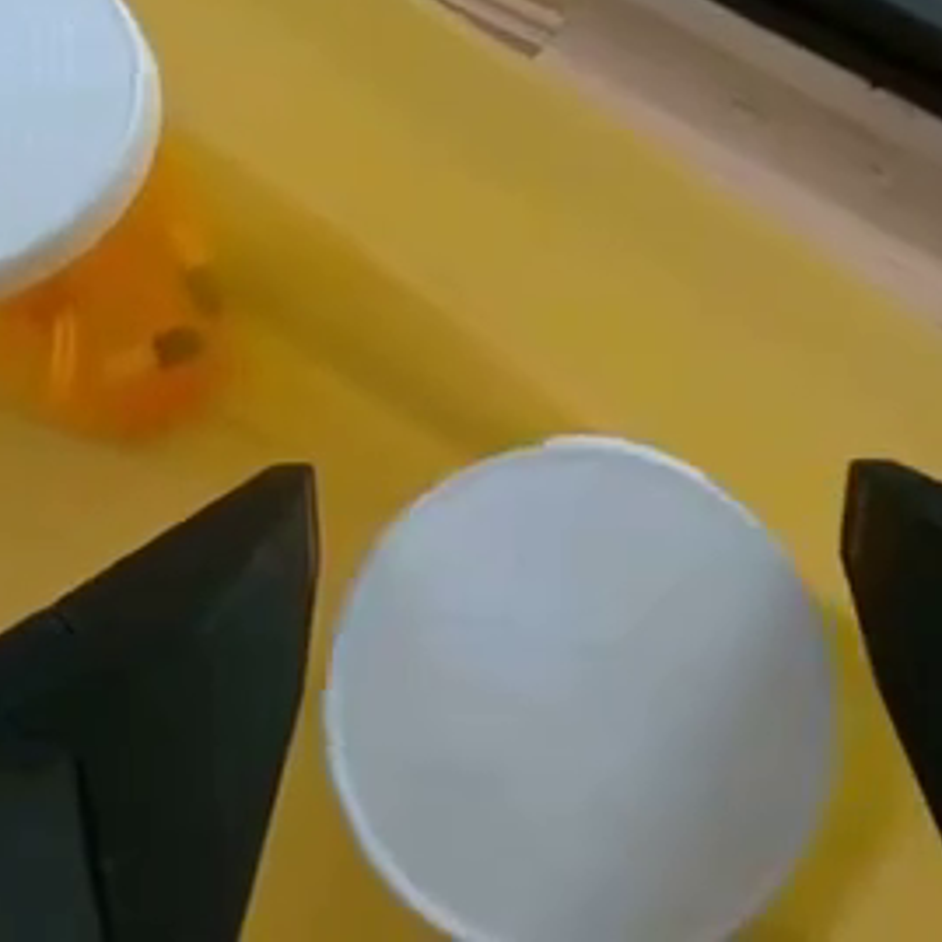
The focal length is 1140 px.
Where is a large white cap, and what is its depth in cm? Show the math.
Location: (579, 681)
Edges: (323, 689), (835, 689)
Size in the image = 835 − 323 = 512 px
Physical size ≈ 4.1 cm
Depth = focal length × physical size / size in the image = 1140 × 4.1 / 512 = 9.1 cm
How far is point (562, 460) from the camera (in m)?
0.098
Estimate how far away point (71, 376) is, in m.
0.156
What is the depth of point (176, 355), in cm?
16.5
